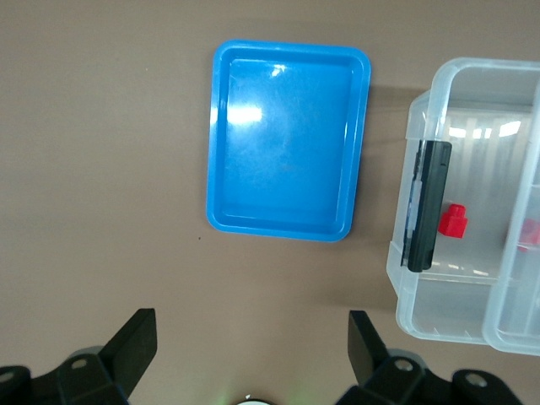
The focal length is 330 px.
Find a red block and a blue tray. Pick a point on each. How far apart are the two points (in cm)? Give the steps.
Red block: pixel (452, 225), depth ≈ 56.7 cm
Blue tray: pixel (288, 113), depth ≈ 58.5 cm
Difference in the image plane ≈ 34.9 cm
Depth difference = 58.5 − 56.7 = 1.8 cm
Straight-line distance = √(difference in the image plane² + depth difference²) = √(34.9² + 1.8²) = 34.9 cm
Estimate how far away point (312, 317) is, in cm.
65.9
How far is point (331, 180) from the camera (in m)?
0.603
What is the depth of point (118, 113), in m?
0.602
